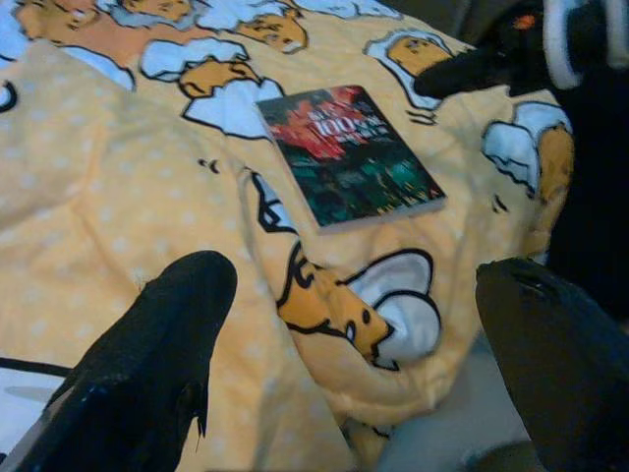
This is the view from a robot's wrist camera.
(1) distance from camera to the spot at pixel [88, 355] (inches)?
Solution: 2.5 inches
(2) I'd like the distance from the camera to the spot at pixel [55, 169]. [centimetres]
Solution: 31.1 centimetres
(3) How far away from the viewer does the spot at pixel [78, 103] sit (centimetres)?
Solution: 34.5 centimetres
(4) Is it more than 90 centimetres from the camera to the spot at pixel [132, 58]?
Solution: No
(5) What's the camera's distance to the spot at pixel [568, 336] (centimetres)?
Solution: 7.0 centimetres
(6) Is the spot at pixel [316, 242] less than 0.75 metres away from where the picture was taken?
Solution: Yes
